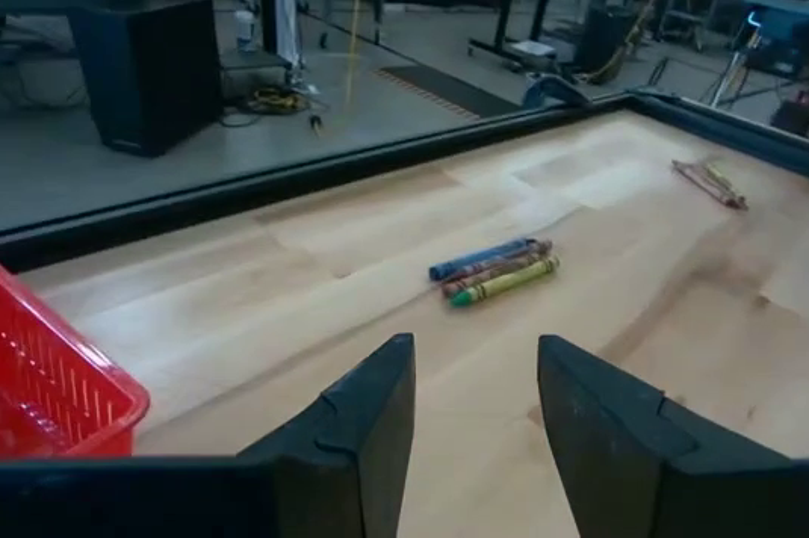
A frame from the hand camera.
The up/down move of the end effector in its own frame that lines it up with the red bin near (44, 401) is 53 millimetres down.
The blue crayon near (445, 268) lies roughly 197 millimetres from the fingertips.
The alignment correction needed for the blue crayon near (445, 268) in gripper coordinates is 4 millimetres left and 47 millimetres down.
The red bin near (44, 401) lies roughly 176 millimetres from the fingertips.
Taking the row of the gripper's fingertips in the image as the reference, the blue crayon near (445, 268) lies above it.
